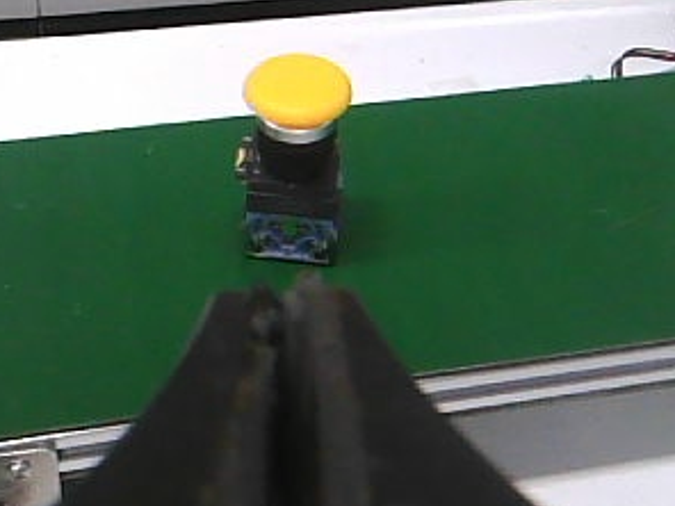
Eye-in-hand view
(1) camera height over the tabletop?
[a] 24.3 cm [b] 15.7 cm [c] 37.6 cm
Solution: [c]
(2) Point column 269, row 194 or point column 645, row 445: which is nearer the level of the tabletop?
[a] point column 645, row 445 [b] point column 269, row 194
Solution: [a]
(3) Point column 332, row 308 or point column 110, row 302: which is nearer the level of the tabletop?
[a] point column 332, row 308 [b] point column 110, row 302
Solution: [b]
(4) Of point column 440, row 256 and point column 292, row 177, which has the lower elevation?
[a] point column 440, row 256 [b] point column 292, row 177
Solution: [a]
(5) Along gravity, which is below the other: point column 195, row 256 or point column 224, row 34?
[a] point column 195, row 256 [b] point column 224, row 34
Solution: [b]
